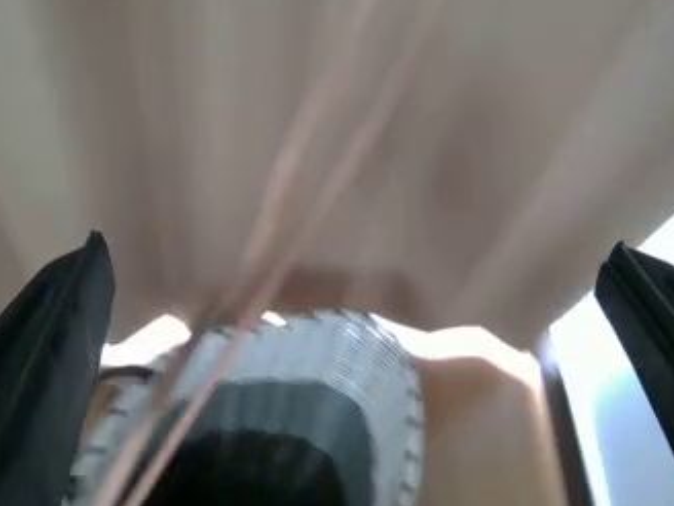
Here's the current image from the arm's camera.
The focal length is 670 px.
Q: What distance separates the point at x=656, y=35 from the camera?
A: 67.1 cm.
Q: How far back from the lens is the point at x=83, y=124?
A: 65.8 cm.
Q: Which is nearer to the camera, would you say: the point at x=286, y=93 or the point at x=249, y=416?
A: The point at x=286, y=93.
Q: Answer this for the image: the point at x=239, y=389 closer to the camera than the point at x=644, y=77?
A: No.
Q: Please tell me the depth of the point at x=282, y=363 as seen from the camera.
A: 80.4 cm.
